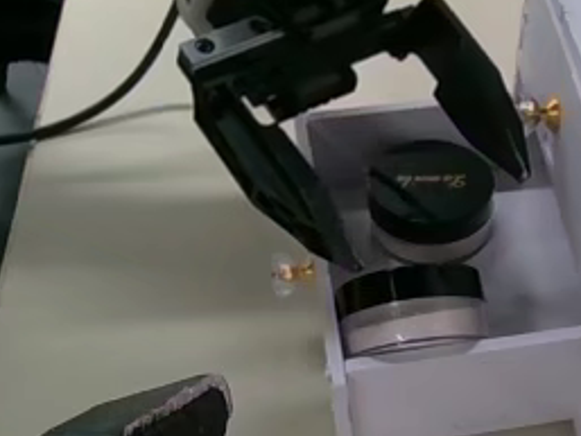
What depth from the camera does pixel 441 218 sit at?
1.139ft

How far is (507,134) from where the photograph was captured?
315mm

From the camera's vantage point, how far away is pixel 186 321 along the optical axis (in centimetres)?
37.7

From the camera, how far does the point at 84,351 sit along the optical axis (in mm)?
371

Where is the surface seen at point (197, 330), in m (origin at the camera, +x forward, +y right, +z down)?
(0.373, -0.036, 0.046)

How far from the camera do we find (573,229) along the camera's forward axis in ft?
0.98

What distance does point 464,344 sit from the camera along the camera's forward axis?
284mm

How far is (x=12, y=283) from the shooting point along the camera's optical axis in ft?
1.32

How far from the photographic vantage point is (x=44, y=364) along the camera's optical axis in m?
0.37

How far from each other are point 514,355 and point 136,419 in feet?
0.73

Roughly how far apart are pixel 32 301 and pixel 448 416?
18.6 cm

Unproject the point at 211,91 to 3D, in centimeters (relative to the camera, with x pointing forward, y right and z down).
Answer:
(29.3, -2.3, -3.9)

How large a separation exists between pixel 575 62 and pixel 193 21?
0.411 ft

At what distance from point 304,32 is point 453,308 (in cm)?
10.0

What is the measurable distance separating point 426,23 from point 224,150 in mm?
86

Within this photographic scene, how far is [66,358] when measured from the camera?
36.9 centimetres

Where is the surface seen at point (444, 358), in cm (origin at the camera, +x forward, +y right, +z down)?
(28.2, 4.9, 4.5)

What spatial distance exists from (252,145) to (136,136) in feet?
0.61
